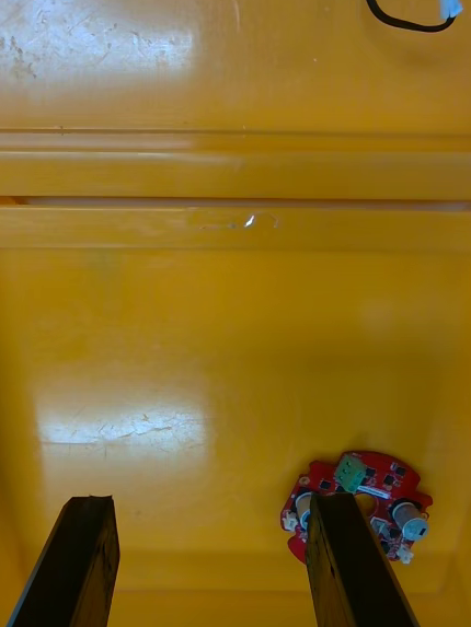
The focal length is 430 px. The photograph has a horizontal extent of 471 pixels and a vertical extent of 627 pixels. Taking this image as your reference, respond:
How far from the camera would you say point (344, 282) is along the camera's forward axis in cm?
22.1

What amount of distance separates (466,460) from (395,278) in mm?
132

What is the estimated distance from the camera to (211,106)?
18.7 cm

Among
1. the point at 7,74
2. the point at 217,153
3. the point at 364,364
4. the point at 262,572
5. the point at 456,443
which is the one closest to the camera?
the point at 217,153

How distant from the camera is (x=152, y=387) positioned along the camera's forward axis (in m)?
0.242

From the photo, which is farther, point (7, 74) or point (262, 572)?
point (262, 572)

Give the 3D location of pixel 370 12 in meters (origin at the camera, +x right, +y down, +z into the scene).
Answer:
(0.056, -0.124, 0.176)

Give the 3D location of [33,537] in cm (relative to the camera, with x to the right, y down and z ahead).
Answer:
(-13.8, 15.4, 28.8)

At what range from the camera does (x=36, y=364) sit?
235mm

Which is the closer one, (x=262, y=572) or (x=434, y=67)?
(x=434, y=67)

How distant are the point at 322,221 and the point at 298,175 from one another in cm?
1.7

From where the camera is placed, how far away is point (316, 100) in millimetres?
188

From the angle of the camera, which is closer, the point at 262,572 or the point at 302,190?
the point at 302,190

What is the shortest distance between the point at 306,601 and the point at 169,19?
36.6 centimetres

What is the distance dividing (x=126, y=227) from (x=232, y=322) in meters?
0.098

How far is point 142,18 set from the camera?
0.568ft

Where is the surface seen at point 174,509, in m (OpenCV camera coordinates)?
(-0.040, 0.127, 0.279)

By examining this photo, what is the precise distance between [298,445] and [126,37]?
0.229m

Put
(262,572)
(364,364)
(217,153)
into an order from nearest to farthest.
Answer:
(217,153) → (364,364) → (262,572)

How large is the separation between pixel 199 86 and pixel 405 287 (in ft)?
0.456

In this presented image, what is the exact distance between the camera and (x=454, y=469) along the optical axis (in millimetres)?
272

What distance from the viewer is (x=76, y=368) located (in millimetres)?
236

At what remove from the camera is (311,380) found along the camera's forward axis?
0.243 m
